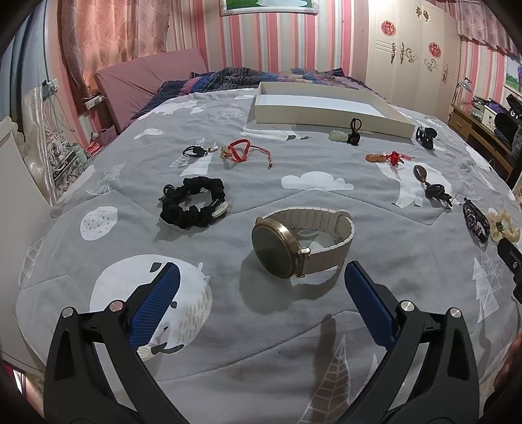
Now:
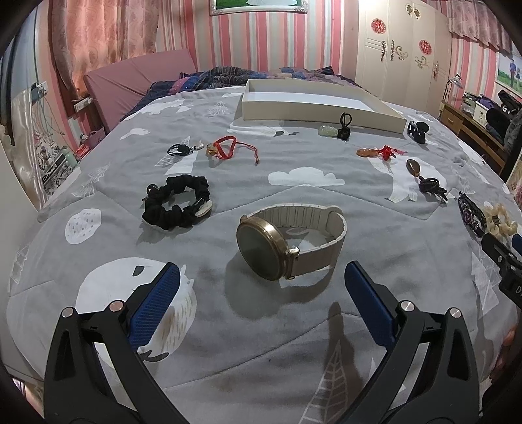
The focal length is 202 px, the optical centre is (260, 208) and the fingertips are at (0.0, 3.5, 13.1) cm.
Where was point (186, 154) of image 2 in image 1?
[201, 155]
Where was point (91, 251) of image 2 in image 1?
[111, 246]
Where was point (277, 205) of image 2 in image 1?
[290, 208]
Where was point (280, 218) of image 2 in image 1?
[292, 220]
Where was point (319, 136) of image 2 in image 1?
[329, 140]
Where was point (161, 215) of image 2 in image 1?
[179, 214]
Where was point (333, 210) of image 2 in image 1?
[342, 214]
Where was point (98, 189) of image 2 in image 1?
[114, 188]
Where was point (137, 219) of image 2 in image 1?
[155, 217]
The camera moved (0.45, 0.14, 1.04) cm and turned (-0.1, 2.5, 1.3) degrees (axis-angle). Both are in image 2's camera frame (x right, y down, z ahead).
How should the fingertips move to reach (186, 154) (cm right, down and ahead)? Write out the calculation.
Same point in image 1: (201, 155)
Lens distortion: small
With the camera's turn undone = (201, 155) rotated by (0.1, -2.5, -1.3) degrees = (190, 155)
Parallax in x = 190 - 186 = 4 px, too small to triangulate
Estimated depth: about 24.7 cm
Right of the camera: about -9.8 cm
Down from the camera: about -7.1 cm
From the fingertips = (right, down, depth) - fingertips = (-9.8, -7.1, 24.7) - (0.0, 3.5, 13.1) = (-9.8, -10.6, 11.6) cm
Would the fingertips close on that exact spot? no
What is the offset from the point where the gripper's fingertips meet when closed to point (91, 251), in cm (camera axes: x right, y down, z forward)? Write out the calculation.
Same point in image 1: (111, 246)
Lens distortion: too large to triangulate
Estimated depth: about 13.9 cm
Right of the camera: about -16.2 cm
Down from the camera: about 4.2 cm
From the fingertips = (right, down, depth) - fingertips = (-16.2, 4.2, 13.9) - (0.0, 3.5, 13.1) = (-16.2, 0.7, 0.8) cm
Would the fingertips close on that exact spot? no
